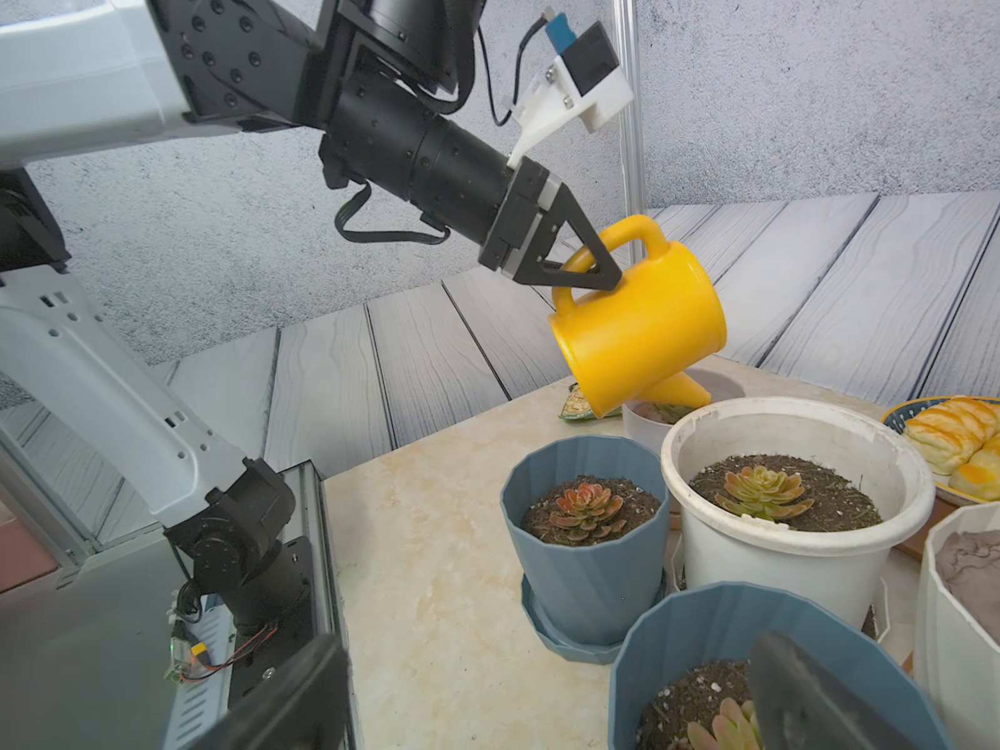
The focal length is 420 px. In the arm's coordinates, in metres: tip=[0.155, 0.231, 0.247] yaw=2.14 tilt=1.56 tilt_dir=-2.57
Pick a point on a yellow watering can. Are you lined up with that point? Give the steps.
Yellow watering can: at (643, 332)
Where the gripper would land if it went straight down: below the picture
Offset right in the picture ≈ 0.064 m
Offset up in the picture ≈ 0.241 m
Picture right, in the arm's axes = (cos(yaw), sin(yaw)) = (cos(2.14), sin(2.14)) = (-0.539, 0.842)
Picture up, in the arm's axes = (-sin(yaw), cos(yaw)) = (-0.842, -0.539)
Move = offset right × picture right + offset up × picture up = 0.064 × (-0.539, 0.842) + 0.241 × (-0.842, -0.539) = (-0.237, -0.076) m
New position = tip + move = (0.155, 0.231) + (-0.237, -0.076) = (-0.082, 0.155) m
Distance to move = √((-0.237)² + (-0.076)²) = 0.249 m
Lined up (within 0.02 m)? 0.249 ≥ 0.02, so no
